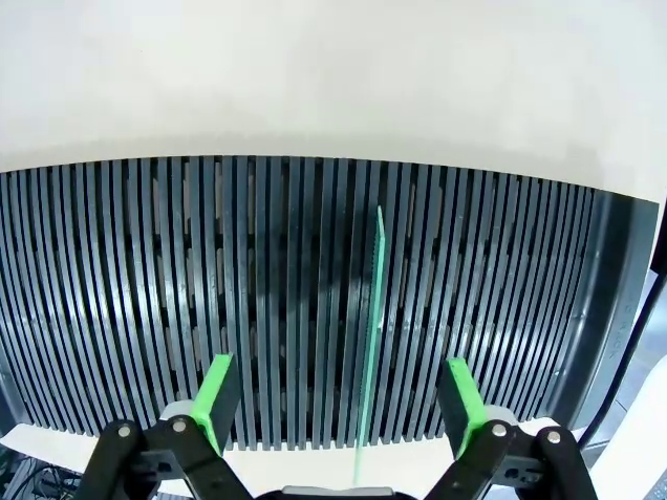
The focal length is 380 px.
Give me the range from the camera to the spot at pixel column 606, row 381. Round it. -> 0.22 m
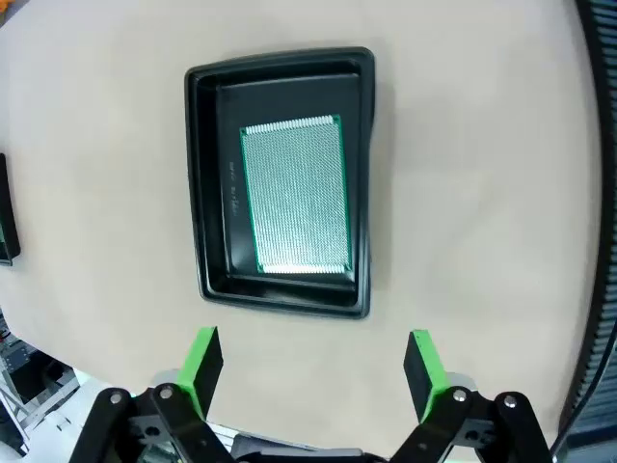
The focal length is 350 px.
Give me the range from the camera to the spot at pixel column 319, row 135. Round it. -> 0.24 m
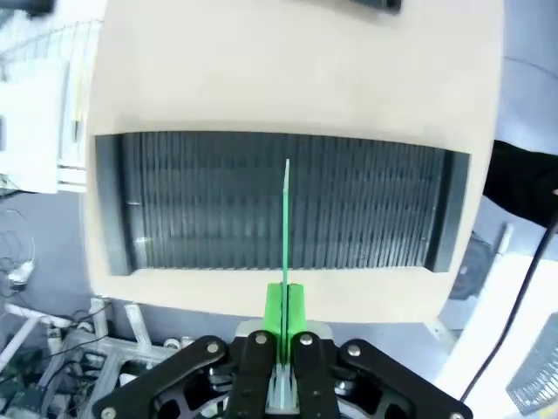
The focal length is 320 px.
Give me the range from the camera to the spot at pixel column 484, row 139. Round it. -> 0.41 m
